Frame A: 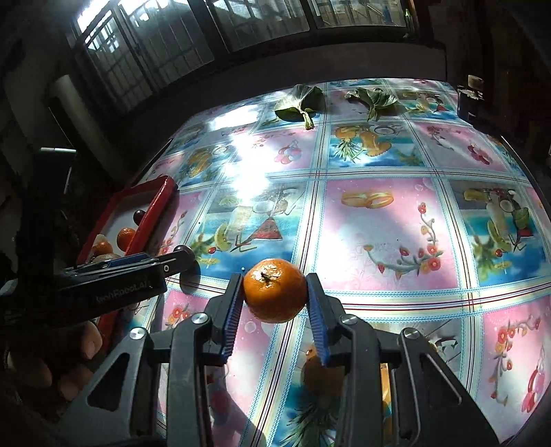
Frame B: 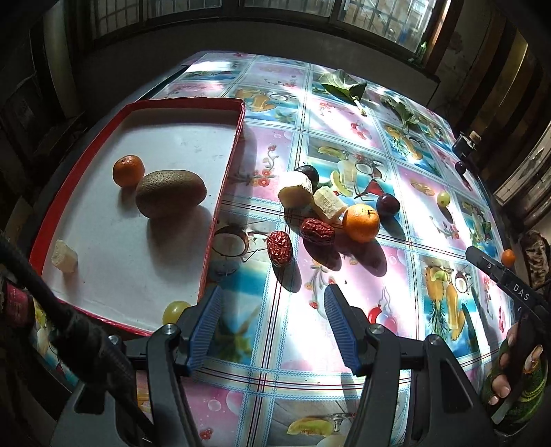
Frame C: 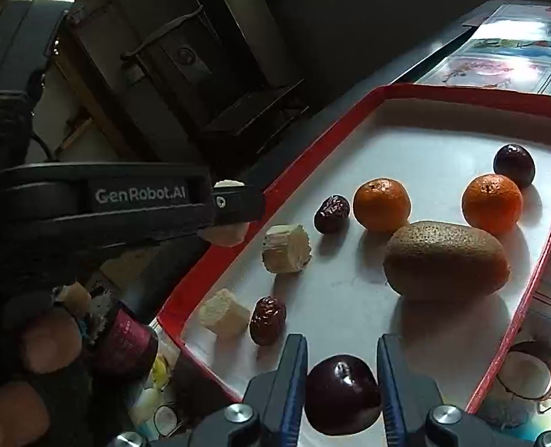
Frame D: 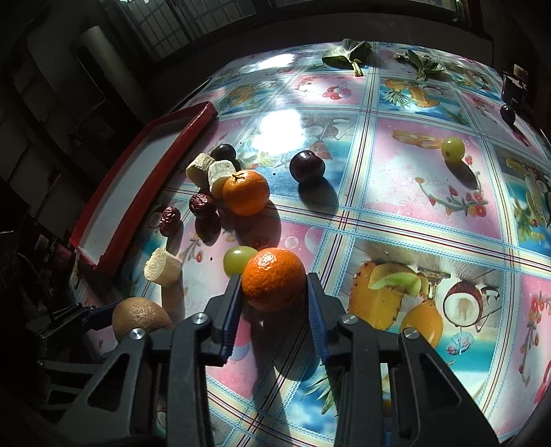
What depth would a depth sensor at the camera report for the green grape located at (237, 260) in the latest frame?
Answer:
approximately 12.6 cm
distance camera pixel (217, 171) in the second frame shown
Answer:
approximately 21.2 cm
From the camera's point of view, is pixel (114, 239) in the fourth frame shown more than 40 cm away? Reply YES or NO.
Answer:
NO
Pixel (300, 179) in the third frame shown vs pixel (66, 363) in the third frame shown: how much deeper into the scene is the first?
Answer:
approximately 19.6 cm
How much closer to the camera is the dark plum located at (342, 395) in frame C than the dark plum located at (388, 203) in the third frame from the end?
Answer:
10.5 cm
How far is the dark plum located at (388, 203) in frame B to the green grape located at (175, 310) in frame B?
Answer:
approximately 21.7 cm
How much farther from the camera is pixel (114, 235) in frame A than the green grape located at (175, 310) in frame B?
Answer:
19.1 cm
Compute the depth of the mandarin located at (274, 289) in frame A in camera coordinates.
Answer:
approximately 10.2 cm
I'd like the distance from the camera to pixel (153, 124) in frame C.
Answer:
approximately 174.4 cm
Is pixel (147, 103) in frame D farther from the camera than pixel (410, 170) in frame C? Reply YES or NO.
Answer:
YES
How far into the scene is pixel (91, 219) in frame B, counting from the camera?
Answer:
approximately 16.3 cm
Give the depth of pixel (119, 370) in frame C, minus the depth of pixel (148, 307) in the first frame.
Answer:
4.7 cm
